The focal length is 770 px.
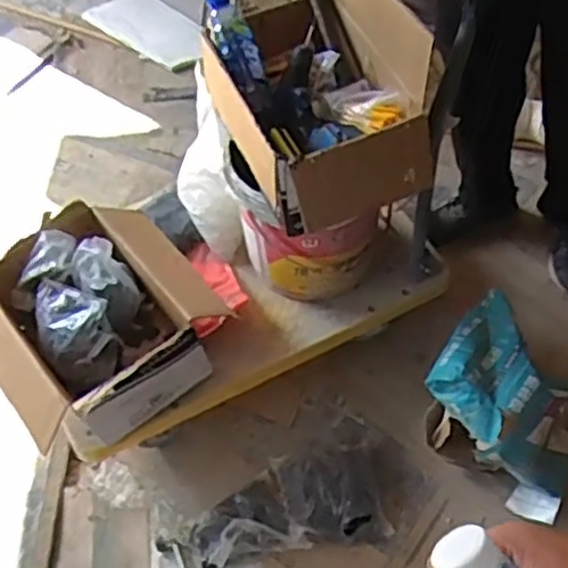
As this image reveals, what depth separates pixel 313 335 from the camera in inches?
60.42

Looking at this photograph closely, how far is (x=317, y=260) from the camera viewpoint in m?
1.474

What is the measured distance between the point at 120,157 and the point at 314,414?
93.1cm

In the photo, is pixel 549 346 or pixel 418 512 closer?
pixel 418 512

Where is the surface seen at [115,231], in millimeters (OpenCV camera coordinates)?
(-316, -98, 1456)

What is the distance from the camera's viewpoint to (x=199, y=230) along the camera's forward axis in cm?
162.2

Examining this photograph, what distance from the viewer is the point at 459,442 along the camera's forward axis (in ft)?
4.822

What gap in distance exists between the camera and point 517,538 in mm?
396

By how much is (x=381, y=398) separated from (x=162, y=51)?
125.2 centimetres

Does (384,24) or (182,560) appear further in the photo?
(182,560)

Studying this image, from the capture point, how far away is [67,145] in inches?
85.21

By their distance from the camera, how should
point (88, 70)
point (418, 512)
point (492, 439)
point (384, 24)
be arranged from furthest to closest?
1. point (88, 70)
2. point (418, 512)
3. point (492, 439)
4. point (384, 24)

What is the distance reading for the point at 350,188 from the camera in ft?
3.882

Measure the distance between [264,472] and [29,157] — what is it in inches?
45.43

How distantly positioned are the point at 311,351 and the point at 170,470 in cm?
37.9

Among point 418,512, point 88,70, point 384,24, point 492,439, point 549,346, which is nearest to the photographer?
point 384,24

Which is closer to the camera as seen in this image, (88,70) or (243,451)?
(243,451)

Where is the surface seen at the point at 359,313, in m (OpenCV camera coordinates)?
(0.155, 0.061, 1.566)

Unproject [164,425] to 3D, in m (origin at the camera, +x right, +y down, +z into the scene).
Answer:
(-0.229, 0.272, 1.476)

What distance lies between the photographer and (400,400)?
5.191 ft

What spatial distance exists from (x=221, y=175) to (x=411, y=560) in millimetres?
805

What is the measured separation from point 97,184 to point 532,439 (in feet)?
4.255

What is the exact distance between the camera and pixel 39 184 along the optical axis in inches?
81.74
